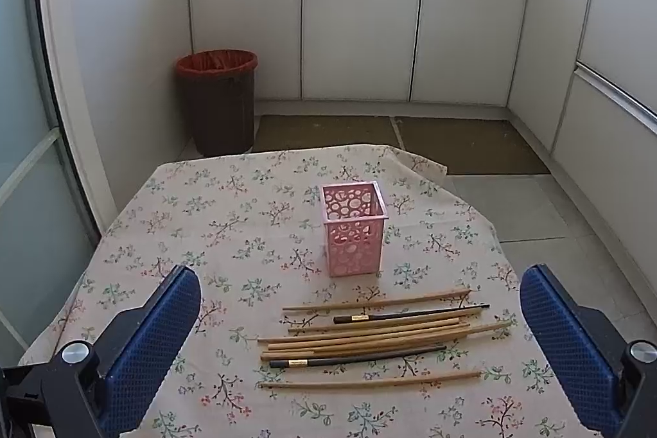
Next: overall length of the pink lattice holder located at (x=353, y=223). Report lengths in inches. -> 4.8in
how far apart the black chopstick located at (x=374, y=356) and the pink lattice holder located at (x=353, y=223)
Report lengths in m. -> 0.159m
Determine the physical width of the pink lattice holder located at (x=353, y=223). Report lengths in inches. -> 2.8in
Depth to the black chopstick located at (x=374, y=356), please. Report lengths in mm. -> 405mm
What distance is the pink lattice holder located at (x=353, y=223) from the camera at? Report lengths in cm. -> 46.4cm
